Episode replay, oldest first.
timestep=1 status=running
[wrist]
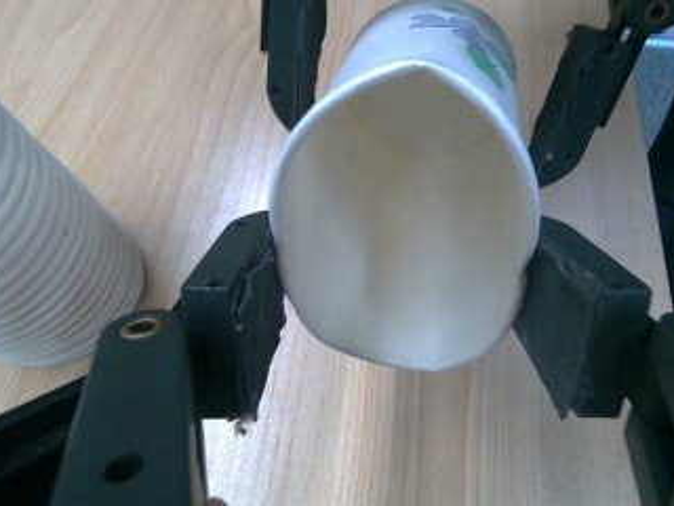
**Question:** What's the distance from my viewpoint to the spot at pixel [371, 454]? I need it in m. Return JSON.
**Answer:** {"answer_m": 0.174}

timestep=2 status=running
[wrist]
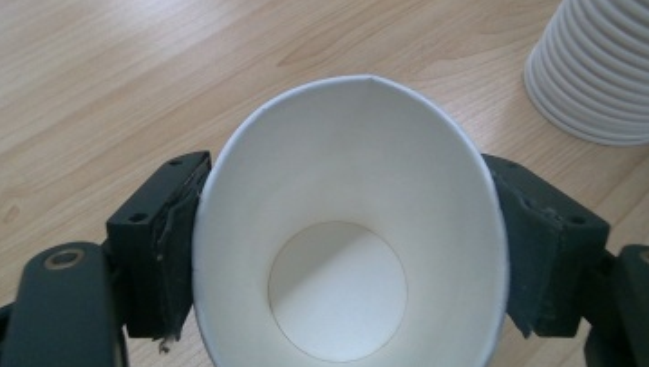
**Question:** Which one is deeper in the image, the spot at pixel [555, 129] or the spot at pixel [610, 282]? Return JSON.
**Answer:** {"answer": "spot at pixel [555, 129]"}

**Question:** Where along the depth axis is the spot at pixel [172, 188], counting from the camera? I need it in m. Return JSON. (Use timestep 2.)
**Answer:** {"answer_m": 0.081}

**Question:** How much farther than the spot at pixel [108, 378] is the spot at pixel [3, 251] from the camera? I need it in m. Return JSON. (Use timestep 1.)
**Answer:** {"answer_m": 0.072}

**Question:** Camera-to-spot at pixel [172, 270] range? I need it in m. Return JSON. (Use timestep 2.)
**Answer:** {"answer_m": 0.076}

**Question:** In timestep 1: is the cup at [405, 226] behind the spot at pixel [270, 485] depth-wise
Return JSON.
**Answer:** {"answer": false}

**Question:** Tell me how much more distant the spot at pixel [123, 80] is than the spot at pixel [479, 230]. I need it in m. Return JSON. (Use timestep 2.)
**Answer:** {"answer_m": 0.130}

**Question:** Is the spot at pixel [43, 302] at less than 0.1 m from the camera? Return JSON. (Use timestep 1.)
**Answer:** {"answer": false}

